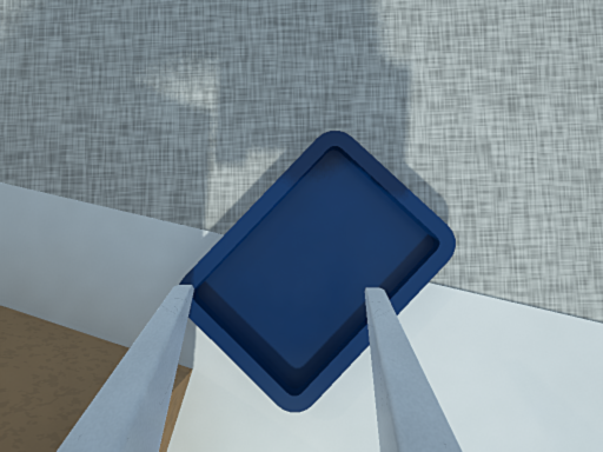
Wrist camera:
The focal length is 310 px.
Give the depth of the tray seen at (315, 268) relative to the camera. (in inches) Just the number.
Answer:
6.5
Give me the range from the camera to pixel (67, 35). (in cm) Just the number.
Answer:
17.8
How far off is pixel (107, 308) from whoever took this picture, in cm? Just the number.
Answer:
17.0
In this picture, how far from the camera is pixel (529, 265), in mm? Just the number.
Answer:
165
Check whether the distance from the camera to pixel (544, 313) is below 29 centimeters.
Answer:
Yes.
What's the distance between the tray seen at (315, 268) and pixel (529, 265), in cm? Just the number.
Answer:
11.2
